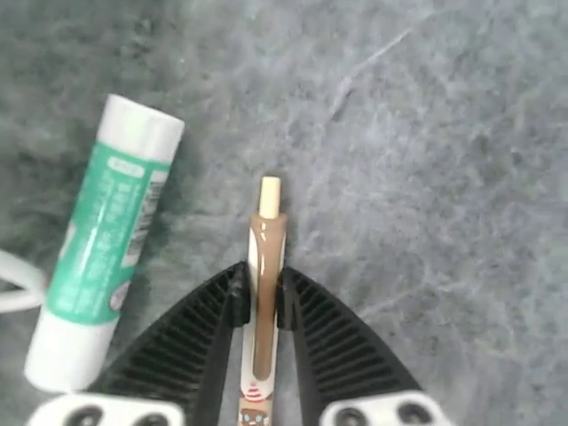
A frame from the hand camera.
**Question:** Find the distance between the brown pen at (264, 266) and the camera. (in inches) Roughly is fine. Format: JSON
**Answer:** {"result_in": 5}

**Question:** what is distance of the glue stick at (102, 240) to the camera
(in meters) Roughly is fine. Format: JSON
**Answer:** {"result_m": 0.10}

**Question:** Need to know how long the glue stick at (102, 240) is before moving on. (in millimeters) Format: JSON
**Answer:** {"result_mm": 81}

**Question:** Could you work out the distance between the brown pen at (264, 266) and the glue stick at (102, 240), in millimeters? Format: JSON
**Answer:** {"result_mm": 43}

